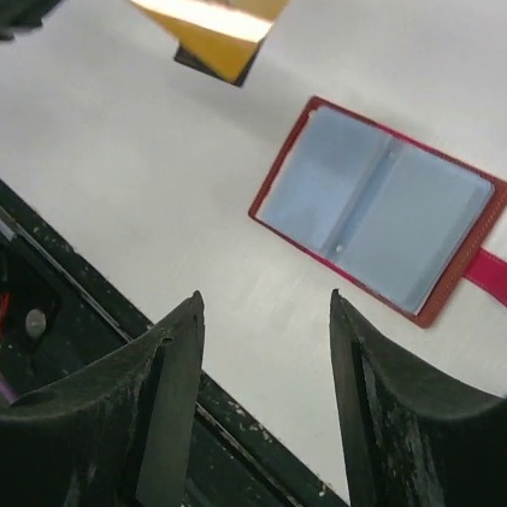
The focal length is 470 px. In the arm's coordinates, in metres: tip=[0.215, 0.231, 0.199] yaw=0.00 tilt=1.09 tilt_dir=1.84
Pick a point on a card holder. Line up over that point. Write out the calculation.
Card holder: at (382, 207)
Going straight down, the gripper lands at: (400, 314)
Offset right in the image ≈ -0.007 m
Offset up in the image ≈ 0.070 m
Image right, in the arm's axes = (cos(yaw), sin(yaw)) = (cos(0.00), sin(0.00)) = (1.000, 0.000)
Image up, in the arm's axes = (-sin(yaw), cos(yaw)) = (0.000, 1.000)
Move = offset right × image right + offset up × image up = -0.007 × (1.000, 0.000) + 0.070 × (0.000, 1.000) = (-0.007, 0.070) m
Target = tip + move = (0.215, 0.231) + (-0.007, 0.070) = (0.208, 0.301) m
Length of the move = √((-0.007)² + 0.070²) = 0.070 m
Lined up before moving (within 0.02 m)? 0.070 ≥ 0.02, so no
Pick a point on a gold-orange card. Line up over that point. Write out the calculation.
Gold-orange card: at (218, 3)
Going straight down, the gripper lands at: (400, 314)
Offset right in the image ≈ -0.040 m
Offset up in the image ≈ 0.139 m
Image right, in the arm's axes = (cos(yaw), sin(yaw)) = (cos(0.00), sin(0.00)) = (1.000, 0.000)
Image up, in the arm's axes = (-sin(yaw), cos(yaw)) = (0.000, 1.000)
Move = offset right × image right + offset up × image up = -0.040 × (1.000, 0.000) + 0.139 × (0.000, 1.000) = (-0.040, 0.139) m
Target = tip + move = (0.215, 0.231) + (-0.040, 0.139) = (0.175, 0.370) m
Length of the move = √((-0.040)² + 0.139²) = 0.145 m
Lined up before moving (within 0.02 m)? 0.145 ≥ 0.02, so no
